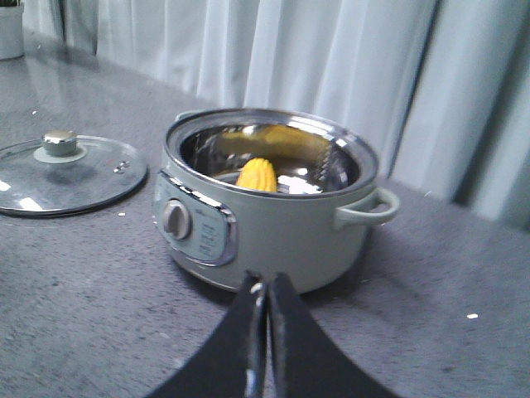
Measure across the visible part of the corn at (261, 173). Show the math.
True size ≈ 4.4 cm
Opposite edges: (241, 170), (275, 176)
Apparent size = sqrt((275 - 241)^2 + (176 - 170)^2) = 35 px
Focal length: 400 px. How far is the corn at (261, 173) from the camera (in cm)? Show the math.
Distance from the camera = focal length * true size / apparent size = 400 * 4.4 / 35 = 50.3 cm
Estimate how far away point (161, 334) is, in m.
0.37
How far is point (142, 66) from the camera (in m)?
1.17
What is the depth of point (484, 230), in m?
0.61
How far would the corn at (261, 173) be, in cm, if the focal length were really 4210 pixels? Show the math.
Distance from the camera = focal length * true size / apparent size = 4210 * 4.4 / 35 = 529.3 cm
